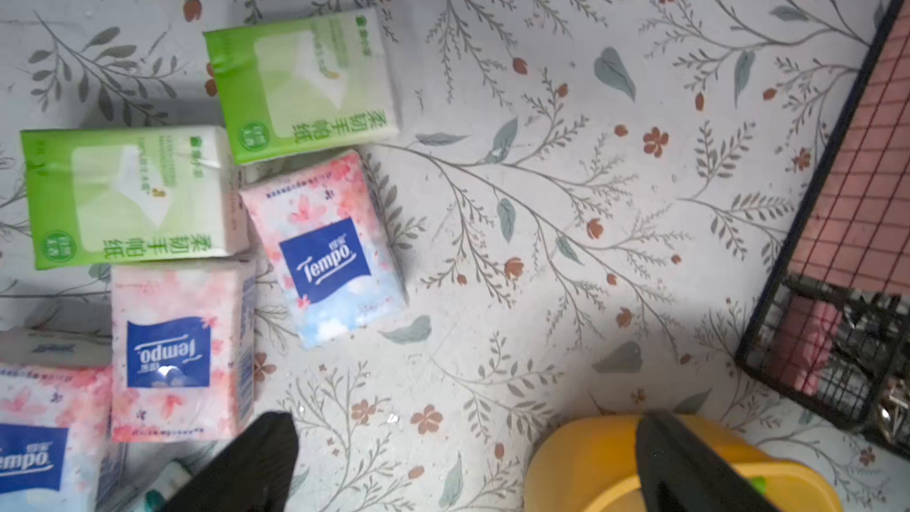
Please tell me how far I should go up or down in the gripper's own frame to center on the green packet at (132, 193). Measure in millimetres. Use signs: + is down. -20
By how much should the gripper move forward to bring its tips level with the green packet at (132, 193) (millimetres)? 84
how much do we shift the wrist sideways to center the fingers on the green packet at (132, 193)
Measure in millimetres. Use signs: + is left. +133
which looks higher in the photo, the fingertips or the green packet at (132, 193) the green packet at (132, 193)
